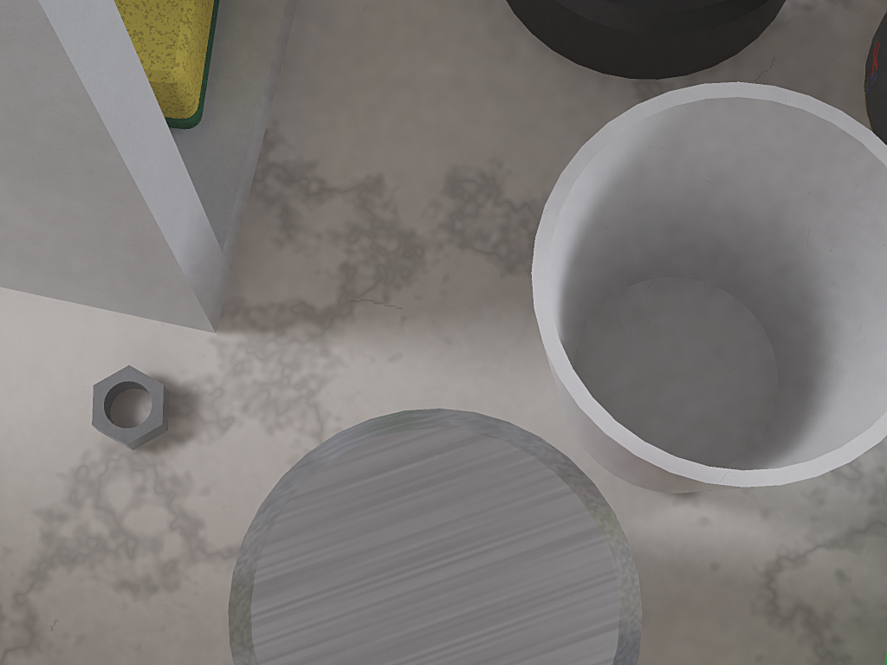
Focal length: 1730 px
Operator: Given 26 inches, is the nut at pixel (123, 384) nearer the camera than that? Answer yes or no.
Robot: yes
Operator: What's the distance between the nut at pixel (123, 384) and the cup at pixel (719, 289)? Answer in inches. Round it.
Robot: about 6 inches
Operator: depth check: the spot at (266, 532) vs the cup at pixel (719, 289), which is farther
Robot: the cup at pixel (719, 289)
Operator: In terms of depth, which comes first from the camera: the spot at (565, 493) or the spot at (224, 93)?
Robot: the spot at (565, 493)
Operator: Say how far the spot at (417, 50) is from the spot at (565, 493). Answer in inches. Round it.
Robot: about 7 inches
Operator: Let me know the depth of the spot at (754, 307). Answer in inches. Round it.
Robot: about 16 inches
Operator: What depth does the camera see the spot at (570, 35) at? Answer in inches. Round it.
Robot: about 16 inches
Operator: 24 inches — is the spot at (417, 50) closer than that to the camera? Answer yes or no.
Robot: yes
